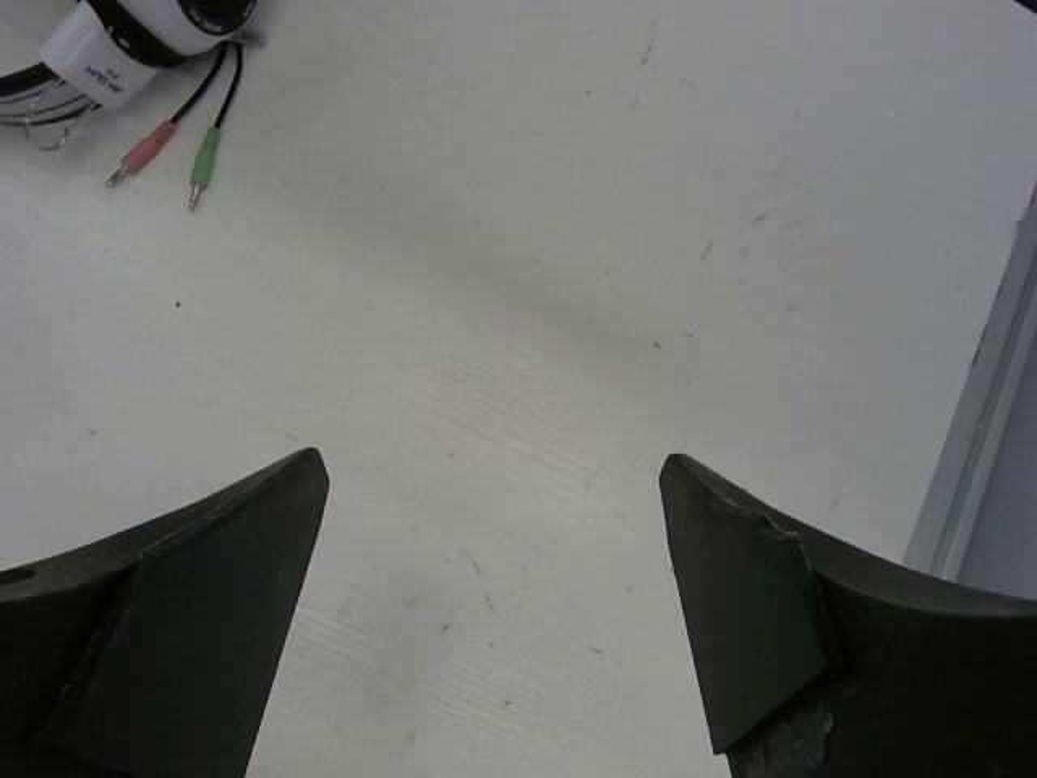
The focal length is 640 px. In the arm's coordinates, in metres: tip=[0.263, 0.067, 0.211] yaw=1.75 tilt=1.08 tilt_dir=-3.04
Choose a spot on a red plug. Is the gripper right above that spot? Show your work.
Red plug: at (149, 146)
Spot straight below the gripper: (454, 498)
Gap right in the picture ≈ -0.170 m
Gap up in the picture ≈ 0.183 m
Picture right, in the arm's axes = (cos(yaw), sin(yaw)) = (cos(1.75), sin(1.75)) = (-0.178, 0.984)
Picture up, in the arm's axes = (-sin(yaw), cos(yaw)) = (-0.984, -0.178)
Move = gap right × picture right + gap up × picture up = -0.170 × (-0.178, 0.984) + 0.183 × (-0.984, -0.178) = (-0.150, -0.200) m
Target = tip + move = (0.263, 0.067) + (-0.150, -0.200) = (0.113, -0.133) m
Distance to move = √((-0.150)² + (-0.200)²) = 0.250 m
Lined up (within 0.02 m)? 0.250 ≥ 0.02, so no
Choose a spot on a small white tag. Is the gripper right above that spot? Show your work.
Small white tag: at (81, 52)
Spot straight below the gripper: (454, 498)
Gap right in the picture ≈ -0.182 m
Gap up in the picture ≈ 0.199 m
Picture right, in the arm's axes = (cos(yaw), sin(yaw)) = (cos(1.75), sin(1.75)) = (-0.178, 0.984)
Picture up, in the arm's axes = (-sin(yaw), cos(yaw)) = (-0.984, -0.178)
Move = gap right × picture right + gap up × picture up = -0.182 × (-0.178, 0.984) + 0.199 × (-0.984, -0.178) = (-0.163, -0.215) m
Target = tip + move = (0.263, 0.067) + (-0.163, -0.215) = (0.100, -0.148) m
Distance to move = √((-0.163)² + (-0.215)²) = 0.270 m
Lined up (within 0.02 m)? 0.270 ≥ 0.02, so no
